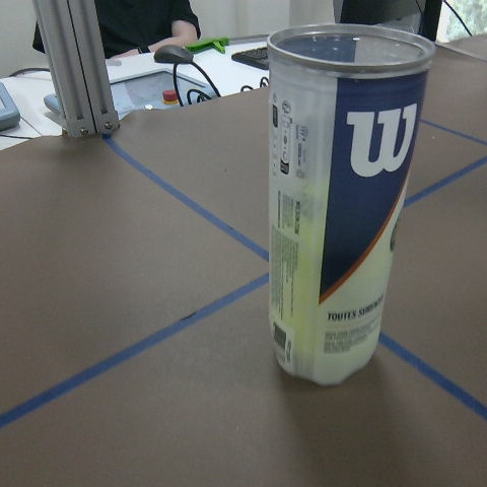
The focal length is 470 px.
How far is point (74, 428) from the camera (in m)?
0.295
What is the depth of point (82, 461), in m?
0.279
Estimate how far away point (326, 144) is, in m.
0.222
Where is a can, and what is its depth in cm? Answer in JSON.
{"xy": [346, 81], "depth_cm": 20.4}
